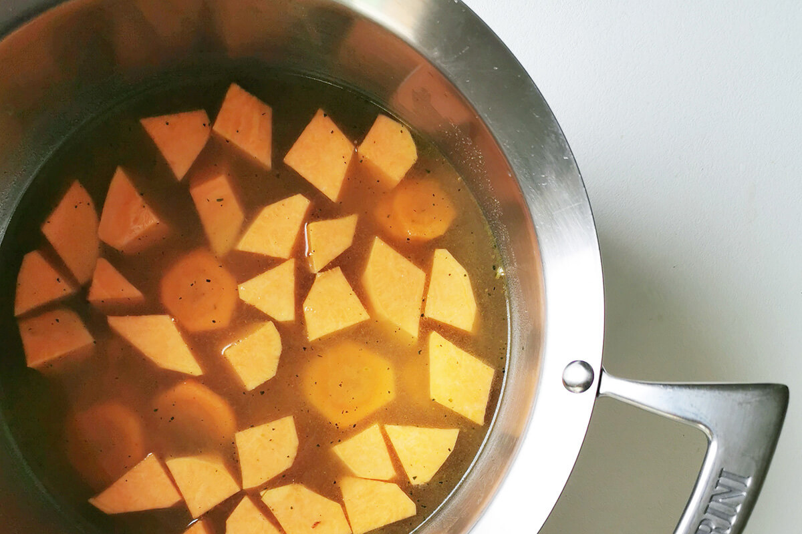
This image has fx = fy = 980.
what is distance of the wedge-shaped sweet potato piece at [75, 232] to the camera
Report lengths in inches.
roughly 15.0 inches
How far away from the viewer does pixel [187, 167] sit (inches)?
roughly 15.0 inches
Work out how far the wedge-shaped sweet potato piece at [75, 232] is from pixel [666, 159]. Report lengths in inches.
roughly 9.0 inches
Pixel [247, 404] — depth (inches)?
roughly 14.7 inches
